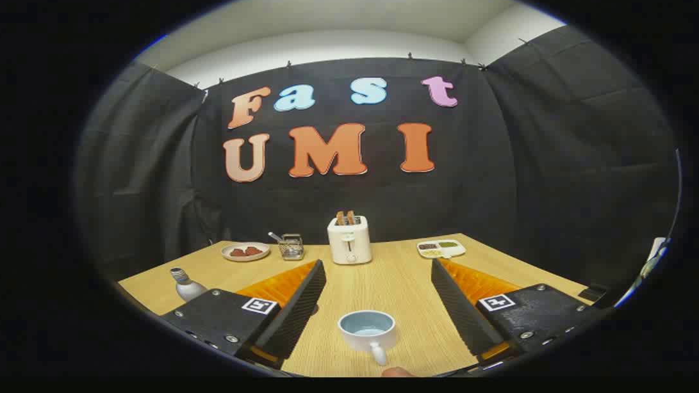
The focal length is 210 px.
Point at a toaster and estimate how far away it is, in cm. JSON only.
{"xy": [349, 240], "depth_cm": 58.4}
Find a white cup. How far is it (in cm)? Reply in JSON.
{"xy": [369, 324], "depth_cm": 27.0}
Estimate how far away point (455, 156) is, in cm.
88.5
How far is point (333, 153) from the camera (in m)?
0.858
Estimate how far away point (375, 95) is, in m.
0.871
